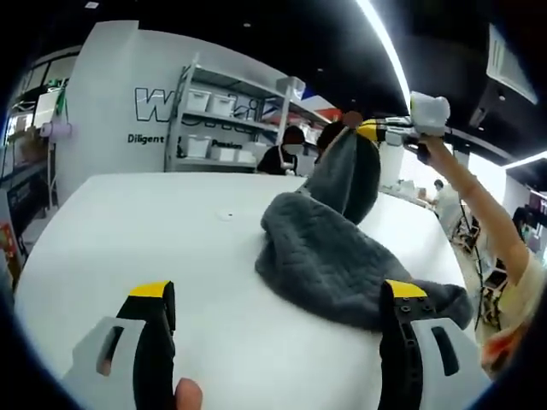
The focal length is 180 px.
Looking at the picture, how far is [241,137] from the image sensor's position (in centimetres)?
283.0

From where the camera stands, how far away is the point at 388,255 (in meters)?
0.20

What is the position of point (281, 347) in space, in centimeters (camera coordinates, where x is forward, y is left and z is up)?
(13.3, -0.5, -13.5)

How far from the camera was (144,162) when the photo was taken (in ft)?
6.18

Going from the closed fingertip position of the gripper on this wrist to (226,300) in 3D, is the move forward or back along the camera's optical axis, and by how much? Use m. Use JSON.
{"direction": "forward", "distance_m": 0.057}

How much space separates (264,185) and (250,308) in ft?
2.28

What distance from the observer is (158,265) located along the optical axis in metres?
0.20

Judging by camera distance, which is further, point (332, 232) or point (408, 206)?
point (408, 206)

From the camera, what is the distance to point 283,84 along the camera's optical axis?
254.9 centimetres

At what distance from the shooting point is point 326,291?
0.18 m

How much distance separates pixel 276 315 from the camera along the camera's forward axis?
0.17 metres

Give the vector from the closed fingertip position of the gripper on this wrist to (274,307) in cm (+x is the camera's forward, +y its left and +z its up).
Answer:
(6.1, -0.1, -6.8)

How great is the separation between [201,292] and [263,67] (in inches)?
137.98

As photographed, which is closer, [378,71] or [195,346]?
[195,346]

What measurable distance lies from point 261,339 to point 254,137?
123.98 inches

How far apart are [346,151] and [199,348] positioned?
1.178 ft

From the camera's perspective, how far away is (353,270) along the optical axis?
199mm

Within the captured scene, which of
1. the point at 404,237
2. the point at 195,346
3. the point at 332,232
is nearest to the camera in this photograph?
the point at 195,346

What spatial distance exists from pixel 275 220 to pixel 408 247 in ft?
1.36

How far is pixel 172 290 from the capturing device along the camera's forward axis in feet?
0.31

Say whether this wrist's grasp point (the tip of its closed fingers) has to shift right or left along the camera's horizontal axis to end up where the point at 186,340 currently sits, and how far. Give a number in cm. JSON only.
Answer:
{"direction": "left", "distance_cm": 7.9}

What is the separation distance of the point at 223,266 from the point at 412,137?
380 millimetres

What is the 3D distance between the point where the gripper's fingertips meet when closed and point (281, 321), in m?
0.09

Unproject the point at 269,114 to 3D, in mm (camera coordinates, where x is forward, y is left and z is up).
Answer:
(2985, 120, 1644)

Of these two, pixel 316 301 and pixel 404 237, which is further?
pixel 404 237

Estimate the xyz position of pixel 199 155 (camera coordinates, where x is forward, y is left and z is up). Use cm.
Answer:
(204.8, 94.9, 61.0)

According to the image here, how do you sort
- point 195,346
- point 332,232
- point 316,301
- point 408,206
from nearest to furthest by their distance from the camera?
point 195,346
point 316,301
point 332,232
point 408,206
